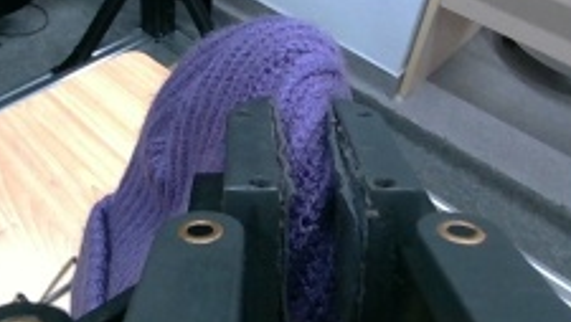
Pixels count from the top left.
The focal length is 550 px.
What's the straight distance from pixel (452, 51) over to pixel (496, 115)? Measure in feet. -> A straight line from pixel (452, 51) to pixel (496, 115) would be 0.9 ft long.
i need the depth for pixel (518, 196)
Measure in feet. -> From the viewpoint of this photo, pixel (518, 196) is 4.6 ft away.
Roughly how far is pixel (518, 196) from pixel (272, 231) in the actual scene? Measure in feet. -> distance from pixel (518, 196) to pixel (272, 231) is roughly 4.8 ft
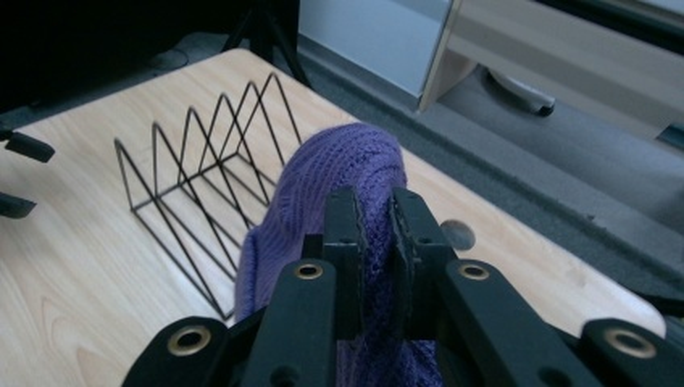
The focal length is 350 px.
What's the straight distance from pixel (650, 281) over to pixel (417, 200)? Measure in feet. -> A straight line from pixel (650, 281) to pixel (417, 200) would be 4.9 ft long.
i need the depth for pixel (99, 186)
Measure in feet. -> From the viewpoint of this photo, pixel (99, 186) is 1.5 ft away.
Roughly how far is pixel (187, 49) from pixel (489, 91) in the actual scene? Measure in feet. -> distance from pixel (187, 49) to pixel (489, 91) is roughly 5.1 ft
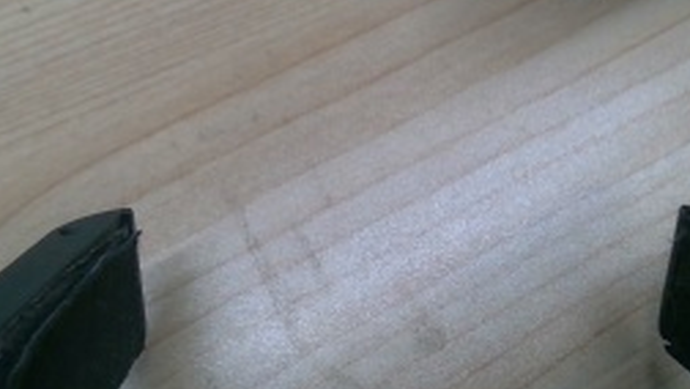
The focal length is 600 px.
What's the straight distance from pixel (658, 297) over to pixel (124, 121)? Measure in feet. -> A straight line from pixel (658, 297) to pixel (124, 121) would be 0.4 ft long.
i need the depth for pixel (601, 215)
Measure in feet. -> From the viewpoint of this photo, pixel (601, 215) is 0.4 ft away.
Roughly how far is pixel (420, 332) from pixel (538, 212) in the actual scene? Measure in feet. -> distance from pixel (420, 332) to pixel (538, 212) is roughly 0.1 ft
